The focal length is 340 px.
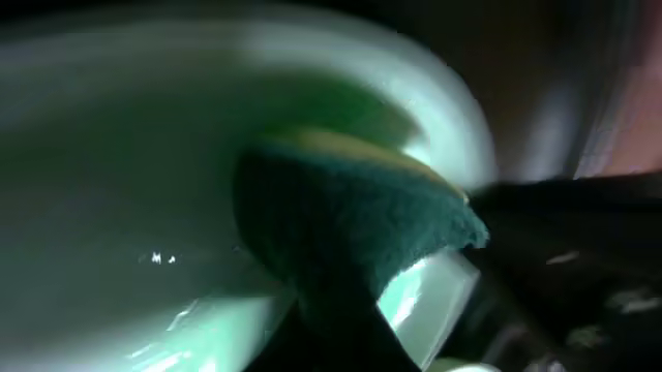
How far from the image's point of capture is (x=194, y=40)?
62 mm

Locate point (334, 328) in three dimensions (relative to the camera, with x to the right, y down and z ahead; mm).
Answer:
(0, 30, 70)

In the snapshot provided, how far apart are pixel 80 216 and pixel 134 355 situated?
0.040 metres

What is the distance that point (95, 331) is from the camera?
73mm

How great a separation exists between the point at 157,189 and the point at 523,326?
0.125 meters

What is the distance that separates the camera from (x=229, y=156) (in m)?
0.080

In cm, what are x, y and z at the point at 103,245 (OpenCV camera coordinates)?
(-4.7, 1.2, 6.9)

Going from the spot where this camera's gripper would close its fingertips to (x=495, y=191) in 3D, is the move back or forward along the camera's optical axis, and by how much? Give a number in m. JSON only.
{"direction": "forward", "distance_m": 0.022}

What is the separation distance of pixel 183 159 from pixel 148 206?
0.041 feet

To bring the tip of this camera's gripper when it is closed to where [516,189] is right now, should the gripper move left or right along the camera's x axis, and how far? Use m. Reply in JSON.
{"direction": "right", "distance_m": 0.064}

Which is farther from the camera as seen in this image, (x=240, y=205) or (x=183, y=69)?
(x=240, y=205)

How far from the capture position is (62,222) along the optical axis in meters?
0.062

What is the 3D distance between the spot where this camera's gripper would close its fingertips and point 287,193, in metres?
0.036

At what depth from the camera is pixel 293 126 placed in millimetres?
87

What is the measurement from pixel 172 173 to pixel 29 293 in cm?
3.3

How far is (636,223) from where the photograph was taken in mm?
93

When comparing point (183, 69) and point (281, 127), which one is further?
point (281, 127)

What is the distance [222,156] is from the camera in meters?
0.079

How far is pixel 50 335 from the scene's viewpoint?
0.219 ft

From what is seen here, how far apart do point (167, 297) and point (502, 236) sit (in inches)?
4.02

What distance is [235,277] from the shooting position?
0.093 metres

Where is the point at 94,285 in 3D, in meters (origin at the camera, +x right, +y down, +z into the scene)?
(-0.050, 0.021, 0.070)

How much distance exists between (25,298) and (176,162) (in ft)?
0.120

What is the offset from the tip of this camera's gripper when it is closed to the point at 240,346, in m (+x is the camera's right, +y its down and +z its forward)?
(-0.028, 0.017, 0.009)
